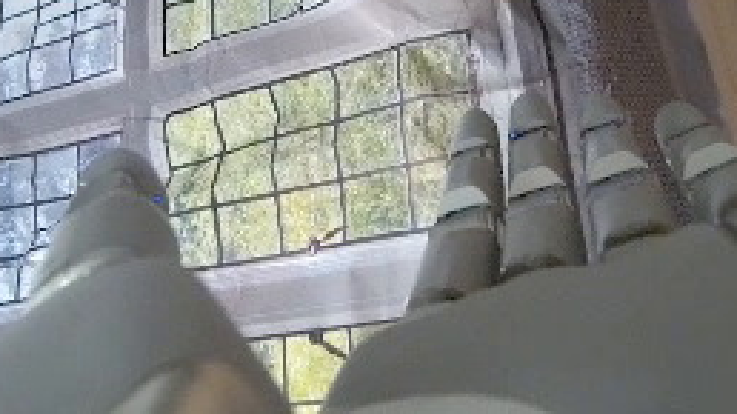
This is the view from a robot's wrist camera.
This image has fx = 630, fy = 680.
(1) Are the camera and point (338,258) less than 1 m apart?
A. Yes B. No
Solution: A.
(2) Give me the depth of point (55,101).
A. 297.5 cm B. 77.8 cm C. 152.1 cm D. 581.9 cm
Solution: B.
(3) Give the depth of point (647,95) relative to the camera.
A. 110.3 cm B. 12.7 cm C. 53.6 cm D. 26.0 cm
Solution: C.
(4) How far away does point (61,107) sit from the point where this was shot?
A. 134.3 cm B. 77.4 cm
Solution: B.
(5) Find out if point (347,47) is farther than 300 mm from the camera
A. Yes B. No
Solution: A.
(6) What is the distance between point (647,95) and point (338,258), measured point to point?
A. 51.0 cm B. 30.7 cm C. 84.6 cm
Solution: B.
